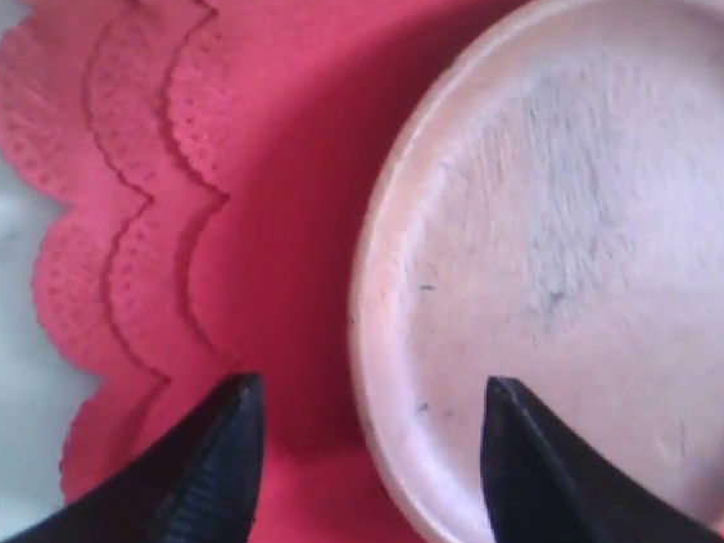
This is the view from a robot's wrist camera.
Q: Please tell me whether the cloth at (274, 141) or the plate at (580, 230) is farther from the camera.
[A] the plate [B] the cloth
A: A
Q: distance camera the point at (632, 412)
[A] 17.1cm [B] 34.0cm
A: A
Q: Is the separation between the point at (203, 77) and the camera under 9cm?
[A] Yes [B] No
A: B
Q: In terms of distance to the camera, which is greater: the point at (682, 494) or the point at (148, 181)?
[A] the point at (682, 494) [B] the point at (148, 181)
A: A
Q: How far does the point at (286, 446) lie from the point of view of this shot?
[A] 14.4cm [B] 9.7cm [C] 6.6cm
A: A
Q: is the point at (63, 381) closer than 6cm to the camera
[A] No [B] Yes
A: A
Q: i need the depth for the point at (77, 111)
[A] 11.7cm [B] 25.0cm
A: A
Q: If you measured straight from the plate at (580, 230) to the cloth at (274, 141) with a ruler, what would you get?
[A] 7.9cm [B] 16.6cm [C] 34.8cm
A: A
